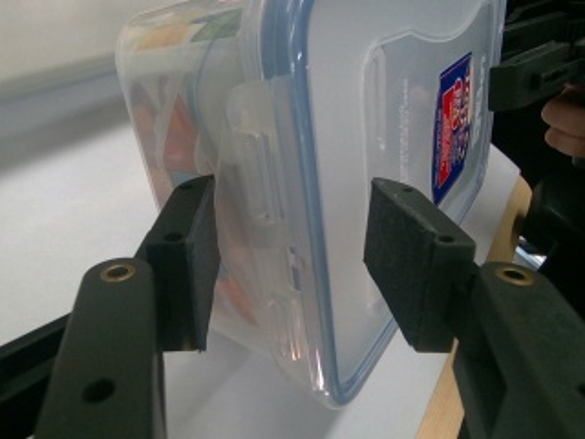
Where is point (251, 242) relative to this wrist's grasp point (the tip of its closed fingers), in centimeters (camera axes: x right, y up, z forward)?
(-1.5, -0.5, 1.1)

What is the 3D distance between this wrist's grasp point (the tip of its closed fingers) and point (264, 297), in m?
0.034

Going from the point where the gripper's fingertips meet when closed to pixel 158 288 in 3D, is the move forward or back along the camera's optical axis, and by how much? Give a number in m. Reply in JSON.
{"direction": "back", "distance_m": 0.033}

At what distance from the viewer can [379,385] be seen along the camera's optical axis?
20.7cm

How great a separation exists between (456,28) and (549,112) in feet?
0.459

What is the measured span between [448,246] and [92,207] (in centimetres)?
16.8

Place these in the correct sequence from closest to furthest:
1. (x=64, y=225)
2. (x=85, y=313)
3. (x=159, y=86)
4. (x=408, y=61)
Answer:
(x=85, y=313)
(x=159, y=86)
(x=408, y=61)
(x=64, y=225)

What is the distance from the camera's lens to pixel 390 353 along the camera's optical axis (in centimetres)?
22.2

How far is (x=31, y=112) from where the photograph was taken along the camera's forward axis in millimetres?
203

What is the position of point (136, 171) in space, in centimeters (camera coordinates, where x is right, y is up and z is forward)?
(-8.6, 2.7, 21.3)

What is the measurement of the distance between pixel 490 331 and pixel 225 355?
0.134 m

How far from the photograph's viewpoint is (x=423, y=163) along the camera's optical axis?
182mm

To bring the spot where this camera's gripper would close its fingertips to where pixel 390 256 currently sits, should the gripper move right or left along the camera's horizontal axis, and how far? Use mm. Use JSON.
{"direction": "right", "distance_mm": 22}

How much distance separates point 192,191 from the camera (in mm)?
101

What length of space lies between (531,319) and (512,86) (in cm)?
17.3

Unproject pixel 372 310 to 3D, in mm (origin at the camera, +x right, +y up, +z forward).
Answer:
(30, -35, 155)

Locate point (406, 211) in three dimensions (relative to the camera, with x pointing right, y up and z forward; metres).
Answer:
(0.026, 0.002, 0.094)

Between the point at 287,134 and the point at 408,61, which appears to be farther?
the point at 408,61

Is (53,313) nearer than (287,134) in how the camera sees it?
No

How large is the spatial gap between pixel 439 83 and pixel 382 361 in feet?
0.468

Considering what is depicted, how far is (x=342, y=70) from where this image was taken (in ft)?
0.347

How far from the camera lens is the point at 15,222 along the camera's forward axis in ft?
0.547

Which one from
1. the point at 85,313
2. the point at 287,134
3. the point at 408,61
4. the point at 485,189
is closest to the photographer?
the point at 85,313

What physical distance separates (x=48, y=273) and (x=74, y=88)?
12.2 centimetres

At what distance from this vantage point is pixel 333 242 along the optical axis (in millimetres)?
118

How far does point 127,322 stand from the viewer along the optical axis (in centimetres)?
6.1

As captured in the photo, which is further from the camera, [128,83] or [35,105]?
[35,105]
